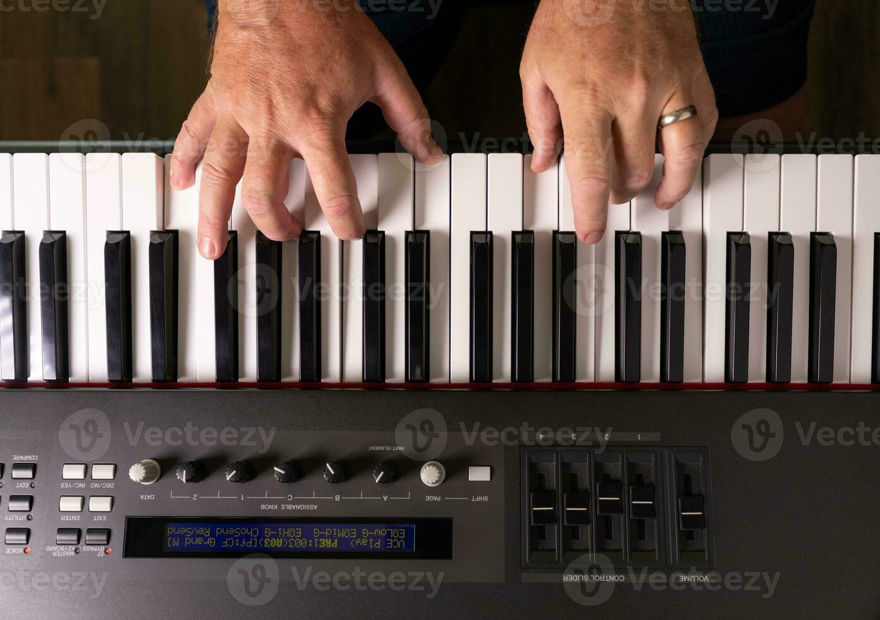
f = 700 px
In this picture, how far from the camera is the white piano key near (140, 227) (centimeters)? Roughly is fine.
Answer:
around 45cm
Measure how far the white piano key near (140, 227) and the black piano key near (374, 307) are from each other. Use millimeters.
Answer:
around 159mm
